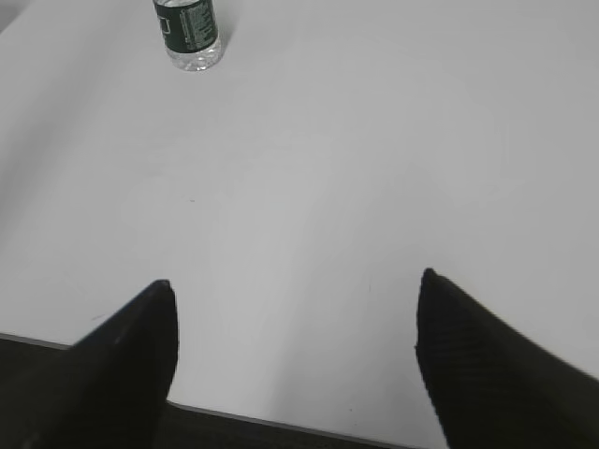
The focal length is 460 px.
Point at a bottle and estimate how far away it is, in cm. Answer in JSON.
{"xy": [188, 22], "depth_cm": 47.2}
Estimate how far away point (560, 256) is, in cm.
37.9
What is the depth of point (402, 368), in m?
0.332
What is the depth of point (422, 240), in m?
0.391
